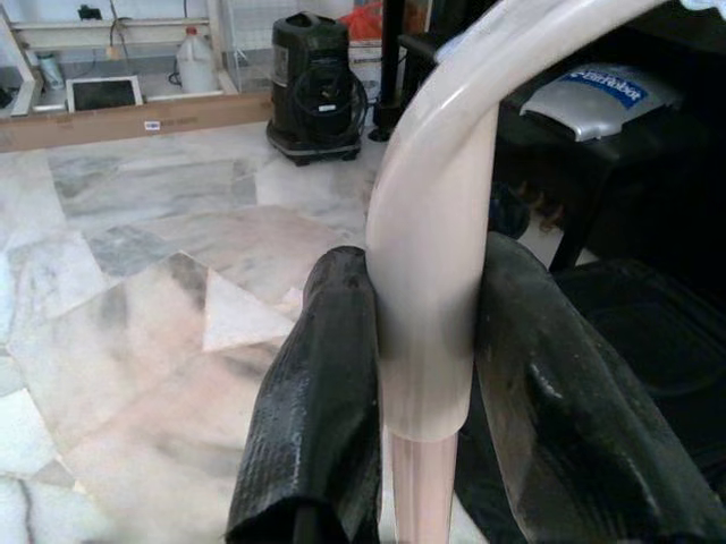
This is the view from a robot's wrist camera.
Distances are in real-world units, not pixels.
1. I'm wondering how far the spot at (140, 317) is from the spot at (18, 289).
29.8 centimeters
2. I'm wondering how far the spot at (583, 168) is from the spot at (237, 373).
73.4 centimeters
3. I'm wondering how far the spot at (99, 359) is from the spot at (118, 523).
32.5 centimeters
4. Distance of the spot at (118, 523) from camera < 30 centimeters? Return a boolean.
false
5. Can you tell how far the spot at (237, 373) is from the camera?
88.5 centimeters
